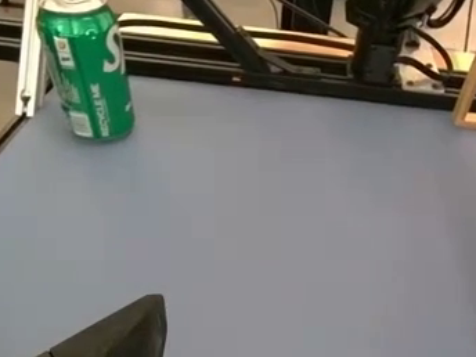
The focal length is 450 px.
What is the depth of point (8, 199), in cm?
37.7
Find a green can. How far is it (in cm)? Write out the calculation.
Position in the image: (79, 29)
Edges: (48, 72), (123, 59)
Size in pixels = √((123 − 48)² + (72 − 59)²) = 76 px
Physical size ≈ 6.5 cm
Distance from the camera = focal length × physical size / size in pixels = 450 × 6.5 / 76 = 38.5 cm
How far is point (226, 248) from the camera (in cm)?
36.3
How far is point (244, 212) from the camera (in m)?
0.392
